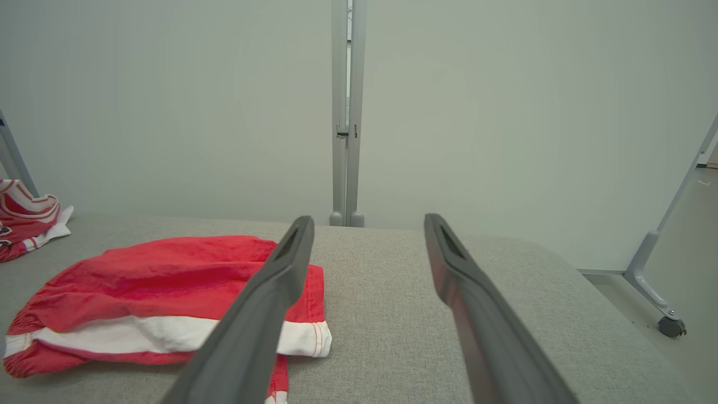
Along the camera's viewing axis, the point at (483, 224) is 0.795 m out.
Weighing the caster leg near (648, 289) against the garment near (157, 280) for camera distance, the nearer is the garment.
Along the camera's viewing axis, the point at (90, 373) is 0.232 m out.
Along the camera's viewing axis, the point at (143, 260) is 0.273 m out.
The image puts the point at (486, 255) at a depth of 0.437 m.
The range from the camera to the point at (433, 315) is 0.312 m.
